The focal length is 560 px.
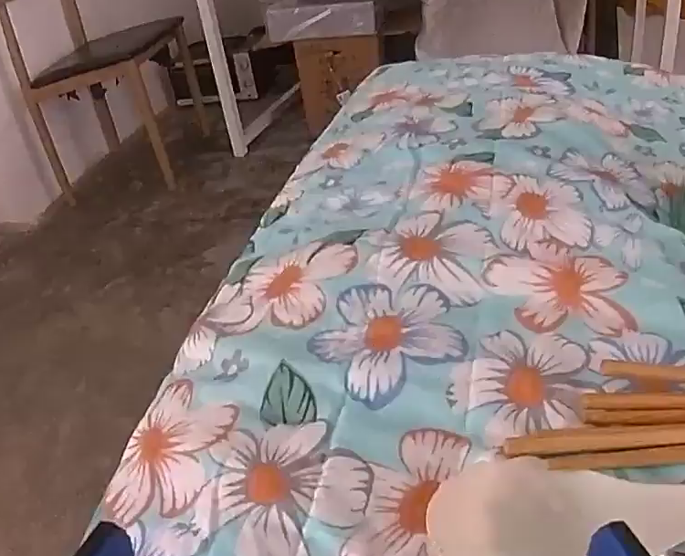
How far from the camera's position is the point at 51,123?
4.841 feet

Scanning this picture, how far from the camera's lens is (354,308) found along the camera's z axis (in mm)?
255

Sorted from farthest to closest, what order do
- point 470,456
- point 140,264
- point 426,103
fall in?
point 140,264 > point 426,103 > point 470,456

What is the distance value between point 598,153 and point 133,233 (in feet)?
3.867

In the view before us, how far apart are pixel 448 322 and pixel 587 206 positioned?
0.388ft

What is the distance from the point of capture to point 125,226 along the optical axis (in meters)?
1.336

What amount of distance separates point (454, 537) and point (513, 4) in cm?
163.0

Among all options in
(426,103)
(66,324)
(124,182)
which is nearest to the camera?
(426,103)

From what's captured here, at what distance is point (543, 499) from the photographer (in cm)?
17.5

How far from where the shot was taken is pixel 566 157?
338 millimetres

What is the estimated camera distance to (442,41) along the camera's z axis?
1.453 m

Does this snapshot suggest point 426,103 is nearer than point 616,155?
No

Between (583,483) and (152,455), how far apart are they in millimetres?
172

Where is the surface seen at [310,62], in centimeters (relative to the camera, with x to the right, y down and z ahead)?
(-8.4, -58.0, 142.8)

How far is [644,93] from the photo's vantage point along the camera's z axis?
0.422m

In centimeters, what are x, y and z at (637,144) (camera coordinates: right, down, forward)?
(20.9, -10.4, 36.0)

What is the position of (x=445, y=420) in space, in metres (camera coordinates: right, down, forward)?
(0.039, 0.054, 0.207)

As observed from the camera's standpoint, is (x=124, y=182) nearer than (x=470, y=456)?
No

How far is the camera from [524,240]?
274mm

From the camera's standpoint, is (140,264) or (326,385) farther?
(140,264)

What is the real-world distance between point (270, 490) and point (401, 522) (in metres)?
0.049

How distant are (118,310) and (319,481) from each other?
1.001 metres

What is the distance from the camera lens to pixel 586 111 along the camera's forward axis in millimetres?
387
